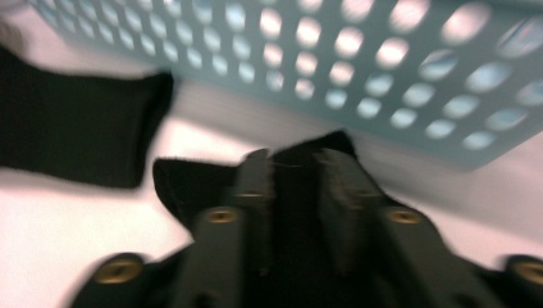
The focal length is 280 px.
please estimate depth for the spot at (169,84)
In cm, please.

16.1 cm.

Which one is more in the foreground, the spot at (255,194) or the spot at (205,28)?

The spot at (255,194).

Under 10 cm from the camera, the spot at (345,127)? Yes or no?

No.

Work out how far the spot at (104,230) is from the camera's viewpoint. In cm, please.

12.5 cm.

